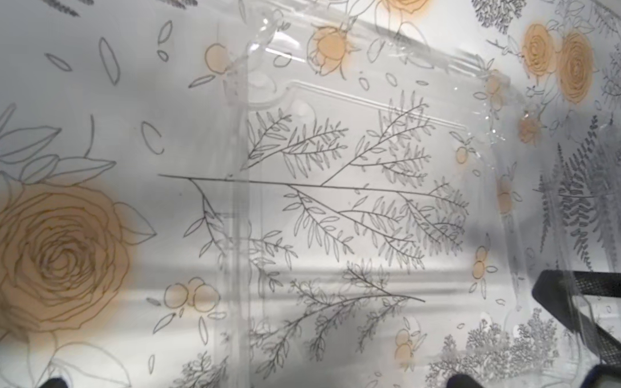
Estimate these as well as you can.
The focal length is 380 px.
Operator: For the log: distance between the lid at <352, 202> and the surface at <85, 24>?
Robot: around 115 mm
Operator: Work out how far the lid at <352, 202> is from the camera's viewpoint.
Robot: around 165 mm
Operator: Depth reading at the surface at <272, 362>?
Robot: around 150 mm
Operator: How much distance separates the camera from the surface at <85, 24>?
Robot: around 101 mm
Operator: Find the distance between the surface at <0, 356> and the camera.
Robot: around 97 mm
